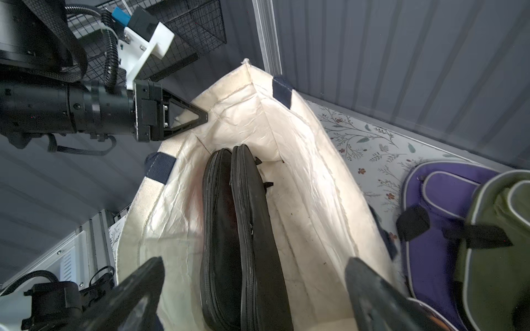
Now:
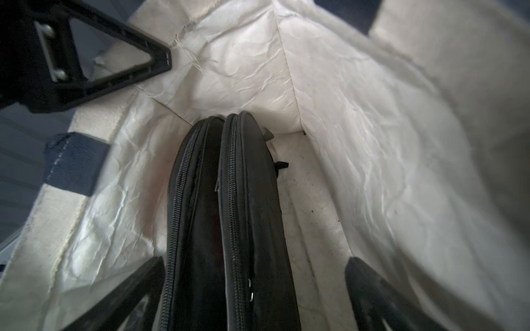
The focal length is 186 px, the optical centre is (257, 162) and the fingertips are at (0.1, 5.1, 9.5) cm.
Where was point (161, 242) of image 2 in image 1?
[192, 224]
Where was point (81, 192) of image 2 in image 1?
[161, 182]
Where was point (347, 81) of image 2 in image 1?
[293, 126]
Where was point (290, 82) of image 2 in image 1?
[270, 128]
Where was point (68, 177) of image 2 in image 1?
[156, 173]
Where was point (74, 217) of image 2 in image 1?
[156, 196]
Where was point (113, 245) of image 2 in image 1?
[171, 216]
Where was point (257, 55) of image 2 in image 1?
[250, 114]
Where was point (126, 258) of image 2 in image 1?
[175, 228]
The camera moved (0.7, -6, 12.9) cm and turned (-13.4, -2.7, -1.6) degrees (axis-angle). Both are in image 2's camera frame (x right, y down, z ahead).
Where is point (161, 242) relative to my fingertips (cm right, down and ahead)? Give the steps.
Match in image 1: (192, 224)
Lens distortion: small
With the camera's turn undone = (192, 224) rotated by (13.4, 2.7, 1.6) degrees = (203, 176)
Disparity in y = 176 − 242 = -66 px
Pixels from centre = 176 − 162 = 14 px
Depth = (focal length × move down − pixels from centre × move ahead) / disparity = (186 × (-6) − 14 × 12.9) / (-66) = (-1116 − 180.6) / (-66) = -1296.6 / (-66) = 19.6 cm
Right of the camera ≈ -10.1 cm
Down from the camera ≈ 7.9 cm
Offset = (right, down, depth) − fingertips = (-10.1, 7.9, 19.6) − (0.1, 5.1, 9.5) = (-10.2, 2.8, 10.1) cm
Is that point where the fingertips would close? no
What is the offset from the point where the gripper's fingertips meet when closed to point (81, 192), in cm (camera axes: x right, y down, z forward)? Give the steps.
Match in image 1: (161, 182)
Lens distortion: small
With the camera's turn undone = (161, 182) rotated by (13.4, 2.7, 1.6) degrees = (172, 136)
Disparity in x = 172 − 81 = 91 px
Pixels from centre = 172 − 257 = -85 px
Depth = (focal length × move right − pixels from centre × move ahead) / disparity = (186 × 0.7 − (-85) × 12.9) / 91 = (130.2 − (-1096.5)) / 91 = 1226.7 / 91 = 13.5 cm
Right of the camera ≈ -12.8 cm
Down from the camera ≈ 2.0 cm
Offset = (right, down, depth) − fingertips = (-12.8, 2.0, 13.5) − (0.1, 5.1, 9.5) = (-12.9, -3.1, 4.0) cm
Is that point where the fingertips would close? no
